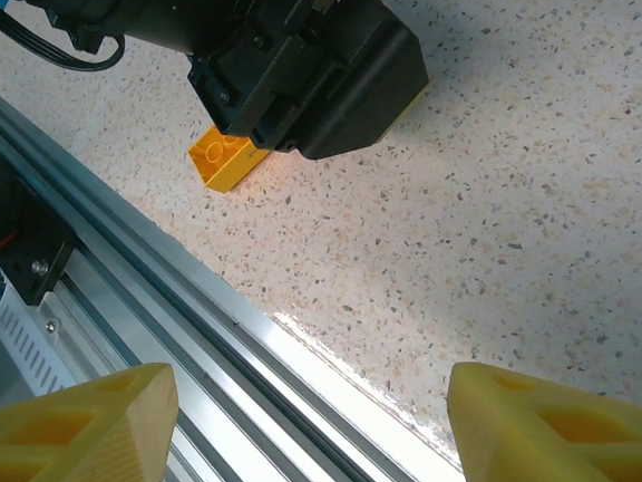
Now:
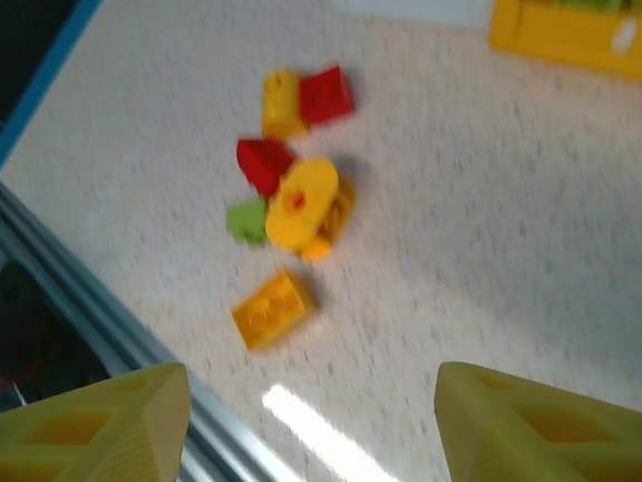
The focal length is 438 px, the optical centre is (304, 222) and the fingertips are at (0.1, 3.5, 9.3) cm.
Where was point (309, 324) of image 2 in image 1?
[267, 160]
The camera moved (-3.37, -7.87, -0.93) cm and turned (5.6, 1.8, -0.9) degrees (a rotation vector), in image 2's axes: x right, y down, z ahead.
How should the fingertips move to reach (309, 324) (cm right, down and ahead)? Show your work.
Match in image 1: (267, 160)
Lens distortion: small
Without the rotation = (267, 160) rotated by (-5.6, -1.8, 0.9) degrees = (254, 202)
Disparity in y = 202 - 324 = -122 px
Pixels from centre = 202 - 222 = -20 px
Depth = (focal length × move down - pixels from centre × move ahead) / disparity = (438 × (-7.87) - (-20) × (-0.93)) / (-122) = (-3447.06 - 18.6) / (-122) = -3465.66 / (-122) = 28.4 cm
Right of the camera = (x - centre x) × depth / focal length = (309 - 304) × 28.4 / 438 = 0.3 cm
Down from the camera = (y - centre y) × depth / focal length = (324 - 222) × 28.4 / 438 = 6.6 cm
Offset = (right, down, depth) - fingertips = (0.3, 6.6, 28.4) - (0.1, 3.5, 9.3) = (0.2, 3.1, 19.1) cm
Between the fingers? no
